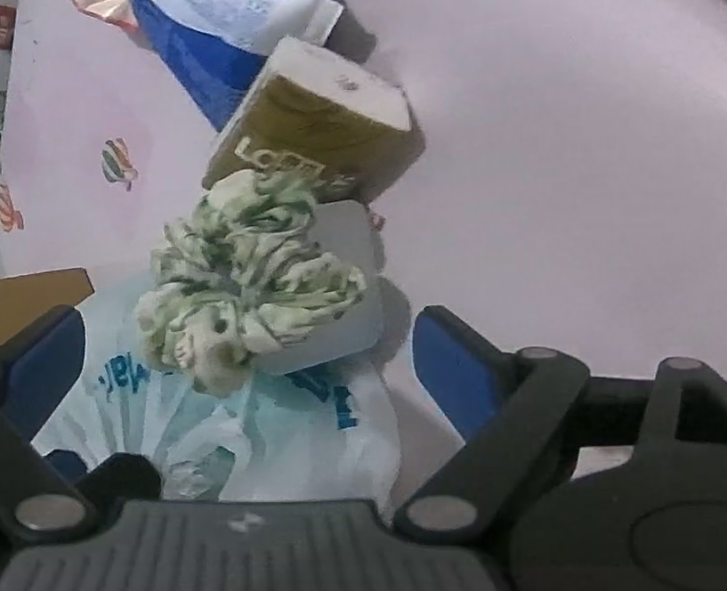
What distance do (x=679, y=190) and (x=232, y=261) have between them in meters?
0.152

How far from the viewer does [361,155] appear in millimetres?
235

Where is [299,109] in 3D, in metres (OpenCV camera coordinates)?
(-0.021, -0.063, 0.218)

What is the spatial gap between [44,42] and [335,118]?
0.342 m

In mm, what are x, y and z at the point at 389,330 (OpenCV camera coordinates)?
(10, 14, 261)

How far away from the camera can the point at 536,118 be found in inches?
7.52

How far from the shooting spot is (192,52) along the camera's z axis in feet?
0.803

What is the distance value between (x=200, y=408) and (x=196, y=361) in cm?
5.9

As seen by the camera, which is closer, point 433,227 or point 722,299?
point 722,299

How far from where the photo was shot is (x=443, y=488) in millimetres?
68

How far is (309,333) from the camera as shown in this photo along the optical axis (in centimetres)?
23.8

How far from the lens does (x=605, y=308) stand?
18.9cm

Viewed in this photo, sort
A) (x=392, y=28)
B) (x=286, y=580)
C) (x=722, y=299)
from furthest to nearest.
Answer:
(x=392, y=28)
(x=722, y=299)
(x=286, y=580)

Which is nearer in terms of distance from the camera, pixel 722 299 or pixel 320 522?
pixel 320 522

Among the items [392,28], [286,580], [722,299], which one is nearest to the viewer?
[286,580]

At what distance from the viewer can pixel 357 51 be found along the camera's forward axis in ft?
0.770

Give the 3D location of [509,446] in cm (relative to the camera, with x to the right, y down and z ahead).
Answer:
(1.7, 1.8, 7.6)

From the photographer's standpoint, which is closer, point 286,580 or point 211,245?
point 286,580

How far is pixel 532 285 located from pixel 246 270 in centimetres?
9.8

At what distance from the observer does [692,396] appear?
0.087 meters

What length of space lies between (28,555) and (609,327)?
172 millimetres

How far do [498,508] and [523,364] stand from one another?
0.037 metres

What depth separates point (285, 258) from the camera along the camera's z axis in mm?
233
